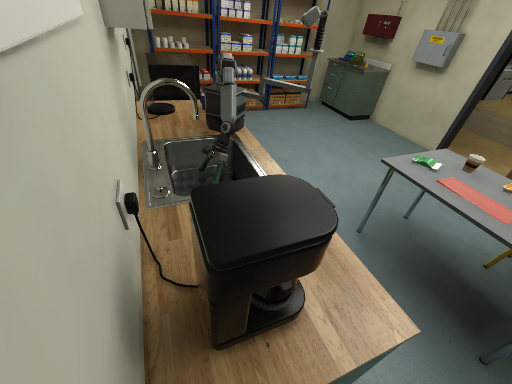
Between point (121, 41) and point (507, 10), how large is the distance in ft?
13.380

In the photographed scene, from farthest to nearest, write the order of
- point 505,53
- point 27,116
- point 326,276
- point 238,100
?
point 505,53
point 238,100
point 326,276
point 27,116

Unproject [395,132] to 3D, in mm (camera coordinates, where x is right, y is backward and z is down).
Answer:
(2498, -4160, -1065)

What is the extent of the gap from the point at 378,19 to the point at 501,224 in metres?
4.155

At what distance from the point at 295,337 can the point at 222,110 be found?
2.616 feet

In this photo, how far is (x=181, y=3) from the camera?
10.046ft

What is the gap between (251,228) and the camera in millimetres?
360

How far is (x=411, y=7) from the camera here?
3.583 metres

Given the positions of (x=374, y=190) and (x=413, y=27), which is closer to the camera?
(x=374, y=190)

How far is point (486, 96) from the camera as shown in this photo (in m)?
6.886

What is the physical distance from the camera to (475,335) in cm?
147.6

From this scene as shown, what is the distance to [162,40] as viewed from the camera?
323.3 cm

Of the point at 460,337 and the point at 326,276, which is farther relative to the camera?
the point at 460,337

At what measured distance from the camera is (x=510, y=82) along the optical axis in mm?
6919

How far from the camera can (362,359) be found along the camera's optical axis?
51.2 centimetres

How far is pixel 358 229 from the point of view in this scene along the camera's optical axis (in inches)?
82.10

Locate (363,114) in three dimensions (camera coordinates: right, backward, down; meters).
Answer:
(2.052, -4.435, -1.479)

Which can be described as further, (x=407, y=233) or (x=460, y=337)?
(x=407, y=233)

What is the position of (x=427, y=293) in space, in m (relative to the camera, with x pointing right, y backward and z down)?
(1.240, -1.679, 0.734)

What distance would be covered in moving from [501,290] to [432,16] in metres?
3.705

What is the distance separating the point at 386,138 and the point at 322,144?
128.1cm

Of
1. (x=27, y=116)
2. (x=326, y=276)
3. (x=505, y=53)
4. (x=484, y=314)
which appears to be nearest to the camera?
(x=27, y=116)

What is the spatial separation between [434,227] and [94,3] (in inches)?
111.86
